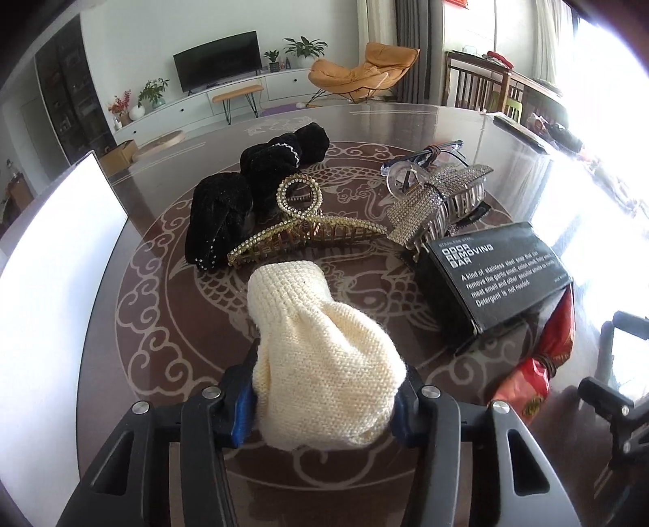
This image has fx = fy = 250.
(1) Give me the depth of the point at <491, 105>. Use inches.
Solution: ~50 in
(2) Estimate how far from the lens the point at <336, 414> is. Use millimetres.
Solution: ~74 mm
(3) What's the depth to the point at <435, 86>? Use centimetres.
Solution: ~161 cm
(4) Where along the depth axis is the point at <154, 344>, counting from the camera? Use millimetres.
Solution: ~138 mm
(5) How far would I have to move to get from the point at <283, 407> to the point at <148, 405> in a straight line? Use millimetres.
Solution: ~50 mm
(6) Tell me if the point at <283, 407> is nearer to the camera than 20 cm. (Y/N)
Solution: Y
